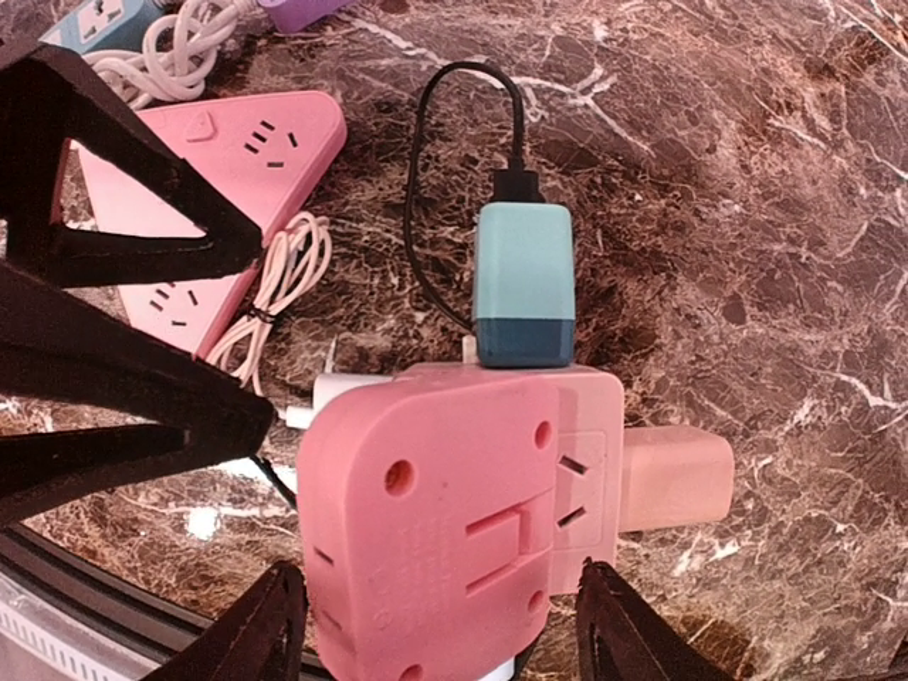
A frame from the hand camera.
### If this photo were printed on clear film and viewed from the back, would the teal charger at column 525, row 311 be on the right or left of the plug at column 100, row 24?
left

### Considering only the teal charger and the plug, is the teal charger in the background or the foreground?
the foreground

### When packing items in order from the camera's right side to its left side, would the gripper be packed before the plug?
yes

